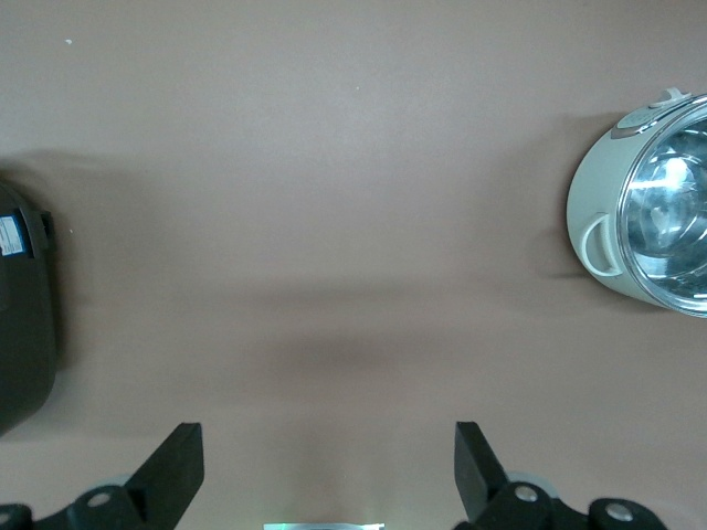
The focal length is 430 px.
Prompt: Tell me how far into the scene the point at [324, 288] sits, measured from the camera. Report lengths in centimetres.
Response: 60.7 cm

Prompt: I want the one farther from the camera, the point at [613, 257] or the point at [162, 372].
Response: the point at [162, 372]

Prompt: What's the distance from my viewpoint to the point at [541, 126] in centimetres?
Response: 56.6 cm

Prompt: Compute the depth of the point at [363, 203] in camera coordinates. Report lengths in centimetres.
Response: 58.5 cm

Prompt: the depth at the point at [329, 305] in centimetres?
Response: 61.2 cm

